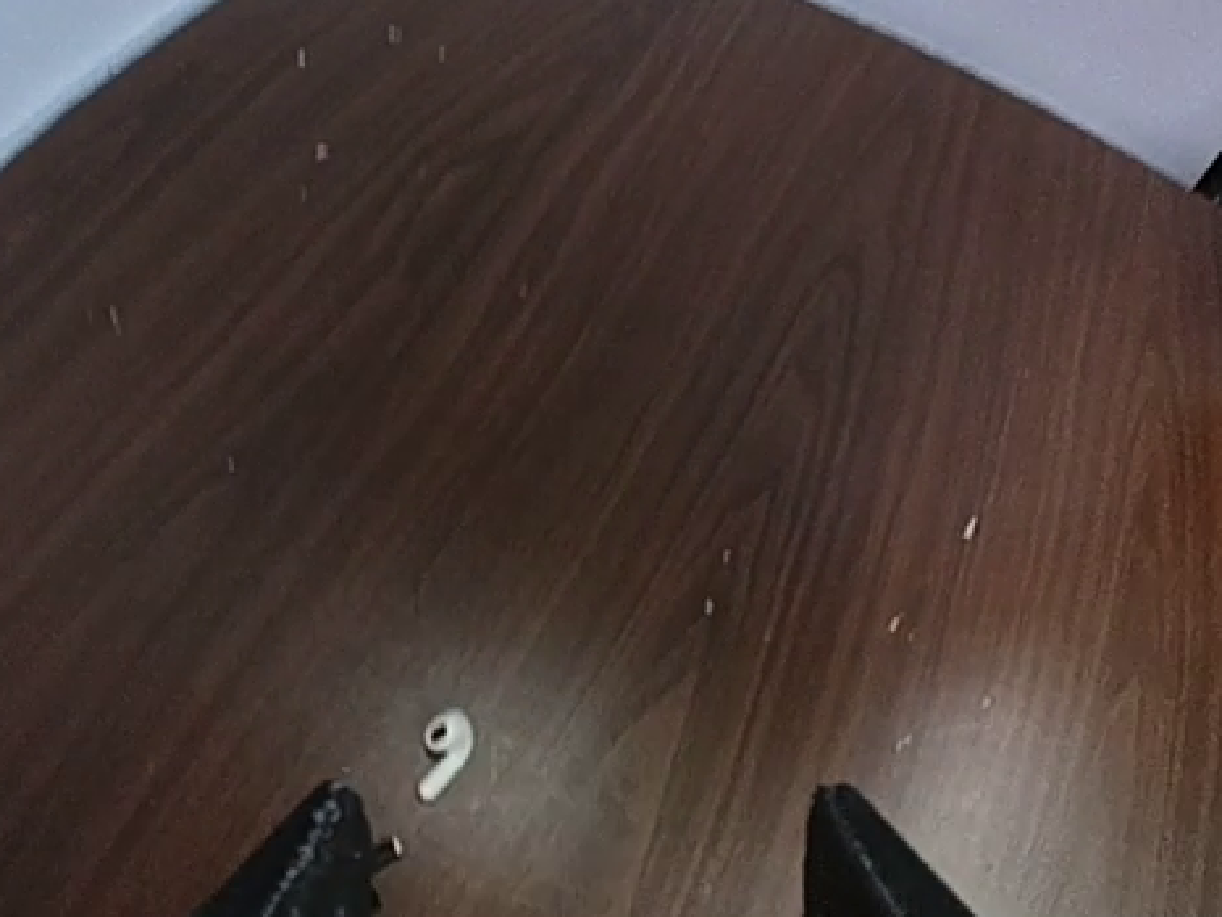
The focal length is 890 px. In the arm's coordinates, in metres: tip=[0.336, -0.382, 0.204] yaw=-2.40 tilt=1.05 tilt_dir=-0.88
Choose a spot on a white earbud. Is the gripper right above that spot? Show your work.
White earbud: pixel (445, 752)
Where the gripper would land: (522, 894)
Gap right in the picture ≈ -0.028 m
Gap up in the picture ≈ 0.047 m
Picture right, in the arm's axes = (cos(yaw), sin(yaw)) = (cos(-2.40), sin(-2.40)) = (-0.737, -0.675)
Picture up, in the arm's axes = (-sin(yaw), cos(yaw)) = (0.675, -0.737)
Move = gap right × picture right + gap up × picture up = -0.028 × (-0.737, -0.675) + 0.047 × (0.675, -0.737) = (0.052, -0.016) m
Target = tip + move = (0.336, -0.382) + (0.052, -0.016) = (0.388, -0.398) m
Length of the move = √(0.052² + (-0.016)²) = 0.054 m
Lined up (within 0.02 m)? 0.054 ≥ 0.02, so no
